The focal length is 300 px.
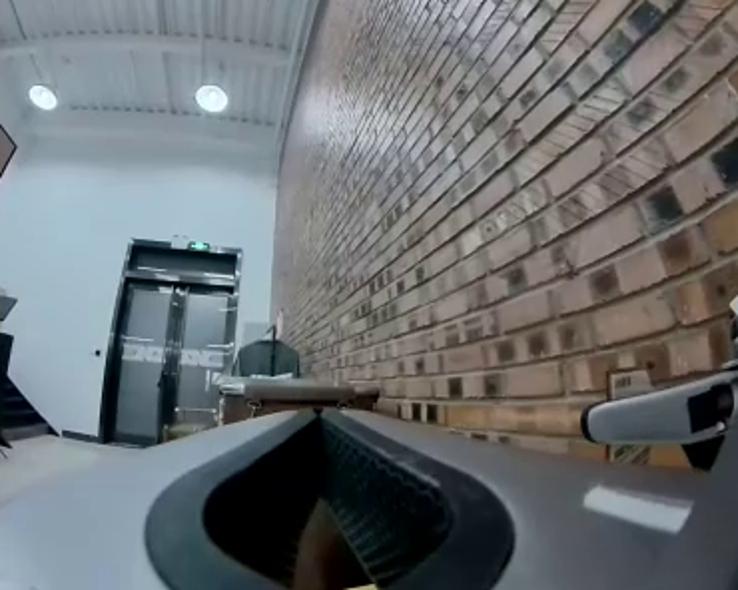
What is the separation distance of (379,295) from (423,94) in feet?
2.214

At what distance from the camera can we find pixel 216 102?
3.491 metres

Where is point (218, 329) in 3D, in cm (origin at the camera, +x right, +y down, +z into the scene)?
(-210.1, 52.4, 389.3)

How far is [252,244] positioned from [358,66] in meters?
3.484

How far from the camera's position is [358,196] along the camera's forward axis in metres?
1.305

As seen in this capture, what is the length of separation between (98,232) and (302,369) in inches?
154.28

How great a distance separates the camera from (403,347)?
89.1 centimetres

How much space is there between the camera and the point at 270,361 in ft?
6.558

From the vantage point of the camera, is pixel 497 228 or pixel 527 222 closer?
pixel 527 222

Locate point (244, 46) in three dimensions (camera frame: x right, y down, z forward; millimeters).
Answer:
(-1681, -3619, 3280)

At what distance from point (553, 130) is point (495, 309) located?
0.345 m

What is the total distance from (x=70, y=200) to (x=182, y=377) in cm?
330.6

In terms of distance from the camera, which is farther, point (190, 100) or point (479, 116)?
point (190, 100)

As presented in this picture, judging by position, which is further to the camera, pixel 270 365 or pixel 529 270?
pixel 270 365

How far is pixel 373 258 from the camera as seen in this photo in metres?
1.116

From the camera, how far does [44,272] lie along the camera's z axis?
9.052 feet

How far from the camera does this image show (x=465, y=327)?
2.183ft

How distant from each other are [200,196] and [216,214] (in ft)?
1.389

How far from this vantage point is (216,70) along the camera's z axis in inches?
138.84

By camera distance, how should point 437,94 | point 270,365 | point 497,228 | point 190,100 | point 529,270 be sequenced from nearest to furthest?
point 529,270 < point 497,228 < point 437,94 < point 270,365 < point 190,100

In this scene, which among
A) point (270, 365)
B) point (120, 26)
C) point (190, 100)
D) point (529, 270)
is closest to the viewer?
point (529, 270)

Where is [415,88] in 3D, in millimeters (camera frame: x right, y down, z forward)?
(173, -662, 859)

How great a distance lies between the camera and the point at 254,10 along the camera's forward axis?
2.859m
